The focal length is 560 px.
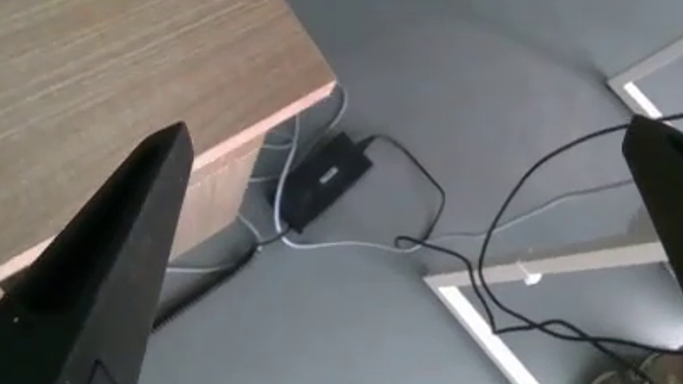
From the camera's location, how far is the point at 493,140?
4.093 feet

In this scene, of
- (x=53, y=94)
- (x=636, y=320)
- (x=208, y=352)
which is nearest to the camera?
(x=53, y=94)

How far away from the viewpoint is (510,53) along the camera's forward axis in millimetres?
1317

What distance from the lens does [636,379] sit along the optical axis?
3.947 feet

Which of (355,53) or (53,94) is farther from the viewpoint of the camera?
(355,53)

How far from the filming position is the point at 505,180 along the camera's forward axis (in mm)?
1231

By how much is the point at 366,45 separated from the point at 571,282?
0.72 m

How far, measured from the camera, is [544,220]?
125.2cm

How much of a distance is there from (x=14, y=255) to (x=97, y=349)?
0.886ft

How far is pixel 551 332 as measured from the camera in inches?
47.33

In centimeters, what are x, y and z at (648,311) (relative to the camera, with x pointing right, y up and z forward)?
(73.4, -28.6, 131.0)

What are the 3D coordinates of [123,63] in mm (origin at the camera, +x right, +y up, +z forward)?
(-134, 79, 343)

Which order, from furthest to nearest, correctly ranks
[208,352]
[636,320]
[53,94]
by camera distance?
[636,320]
[208,352]
[53,94]

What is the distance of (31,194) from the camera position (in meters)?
0.32

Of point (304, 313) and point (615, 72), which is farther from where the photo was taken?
point (615, 72)

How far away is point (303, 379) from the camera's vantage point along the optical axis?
3.469 feet

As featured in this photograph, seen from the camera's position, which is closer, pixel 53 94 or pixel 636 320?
pixel 53 94

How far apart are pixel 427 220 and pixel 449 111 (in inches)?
10.14

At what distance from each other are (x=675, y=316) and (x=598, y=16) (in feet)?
2.57

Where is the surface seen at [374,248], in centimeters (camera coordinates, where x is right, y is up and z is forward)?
(6.9, -11.5, 114.5)

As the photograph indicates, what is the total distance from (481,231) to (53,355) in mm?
1165

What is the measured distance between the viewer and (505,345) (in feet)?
3.80

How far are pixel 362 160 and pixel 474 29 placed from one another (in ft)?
1.54
